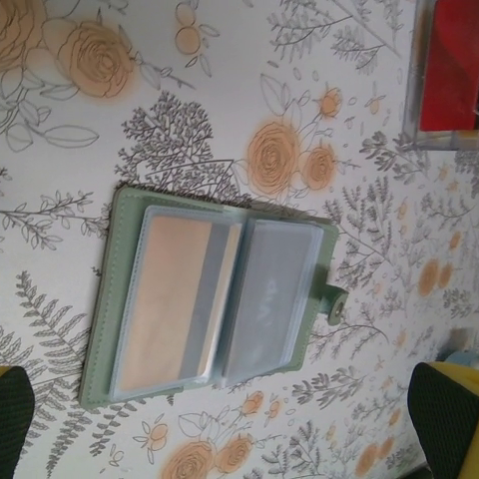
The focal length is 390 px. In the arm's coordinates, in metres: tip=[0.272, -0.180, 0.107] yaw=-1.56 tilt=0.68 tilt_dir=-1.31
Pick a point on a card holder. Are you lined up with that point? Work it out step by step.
Card holder: at (117, 299)
Where the gripper would land if it went straight down: (80, 272)
Gap right in the image ≈ 0.015 m
Gap up in the image ≈ -0.017 m
Image right, in the arm's axes = (cos(yaw), sin(yaw)) = (cos(-1.56), sin(-1.56)) = (0.011, -1.000)
Image up, in the arm's axes = (-sin(yaw), cos(yaw)) = (1.000, 0.011)
Move = gap right · image right + gap up · image up = 0.015 · (0.011, -1.000) + (-0.017) · (1.000, 0.011) = (-0.017, -0.015) m
Target = tip + move = (0.272, -0.180) + (-0.017, -0.015) = (0.255, -0.195) m
Distance to move = √((-0.017)² + (-0.015)²) = 0.023 m
Lined up (within 0.02 m)? 0.023 ≥ 0.02, so no
